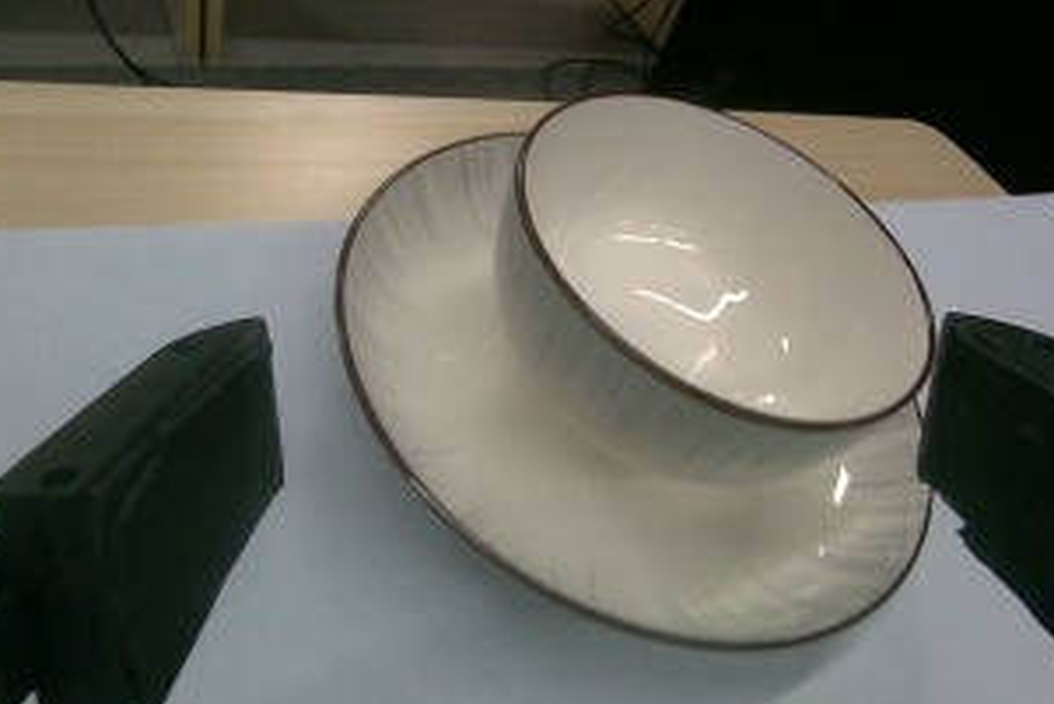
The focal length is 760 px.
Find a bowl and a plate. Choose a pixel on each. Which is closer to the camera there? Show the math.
Bowl: pixel (712, 295), depth ≈ 22.8 cm
Plate: pixel (709, 565), depth ≈ 20.7 cm
Comparison: 20.7 < 22.8
Answer: plate
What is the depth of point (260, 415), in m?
0.09
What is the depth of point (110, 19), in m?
1.38
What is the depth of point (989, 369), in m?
0.08
